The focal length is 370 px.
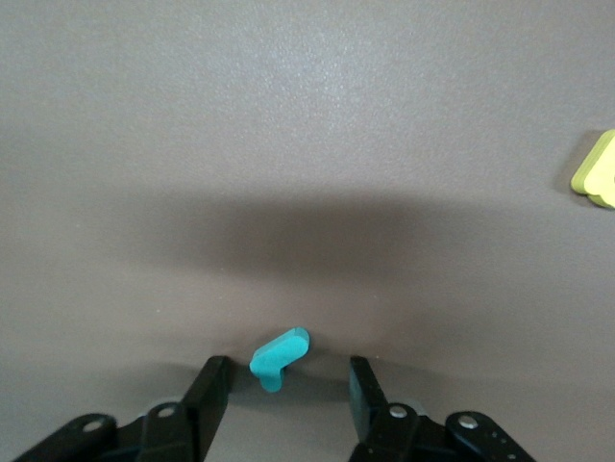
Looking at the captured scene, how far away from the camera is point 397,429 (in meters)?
0.105

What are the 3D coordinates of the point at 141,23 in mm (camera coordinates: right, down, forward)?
(-58, -72, 127)

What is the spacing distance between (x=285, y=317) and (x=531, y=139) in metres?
0.111

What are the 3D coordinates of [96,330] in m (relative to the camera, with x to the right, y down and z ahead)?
(-0.088, 0.039, 0.152)

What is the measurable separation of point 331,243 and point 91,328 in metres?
0.105

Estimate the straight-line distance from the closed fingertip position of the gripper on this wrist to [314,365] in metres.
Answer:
0.019

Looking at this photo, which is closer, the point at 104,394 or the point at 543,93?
the point at 543,93

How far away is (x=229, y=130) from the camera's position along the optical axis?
13.3cm

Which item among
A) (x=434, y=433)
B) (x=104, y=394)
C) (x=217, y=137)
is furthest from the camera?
(x=104, y=394)

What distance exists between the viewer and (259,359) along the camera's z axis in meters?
0.142

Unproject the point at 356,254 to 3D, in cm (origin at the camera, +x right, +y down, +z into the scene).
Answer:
(1.7, 0.7, 14.1)

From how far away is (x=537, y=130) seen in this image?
0.424ft

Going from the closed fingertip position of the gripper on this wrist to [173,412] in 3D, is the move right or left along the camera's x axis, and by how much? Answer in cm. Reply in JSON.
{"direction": "left", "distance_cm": 3.2}

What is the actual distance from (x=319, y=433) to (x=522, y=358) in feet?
0.293

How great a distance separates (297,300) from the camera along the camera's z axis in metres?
0.146

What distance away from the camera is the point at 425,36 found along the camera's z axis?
12.4 centimetres

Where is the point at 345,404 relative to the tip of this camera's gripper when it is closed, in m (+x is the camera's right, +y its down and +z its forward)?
(0.025, 0.009, -0.009)

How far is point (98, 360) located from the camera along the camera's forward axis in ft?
0.509

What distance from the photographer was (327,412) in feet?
0.514

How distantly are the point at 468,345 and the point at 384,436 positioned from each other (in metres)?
0.066

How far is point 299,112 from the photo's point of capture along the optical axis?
13.1 cm

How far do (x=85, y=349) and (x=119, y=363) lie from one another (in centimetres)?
1.5

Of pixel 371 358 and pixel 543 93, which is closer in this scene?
pixel 543 93

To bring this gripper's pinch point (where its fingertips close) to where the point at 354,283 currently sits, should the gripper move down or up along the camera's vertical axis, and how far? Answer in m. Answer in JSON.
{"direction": "up", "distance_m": 0.044}

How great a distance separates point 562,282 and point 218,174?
0.136 meters

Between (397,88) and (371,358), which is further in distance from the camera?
(371,358)

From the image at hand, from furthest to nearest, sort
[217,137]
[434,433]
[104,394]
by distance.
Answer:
[104,394] > [217,137] > [434,433]
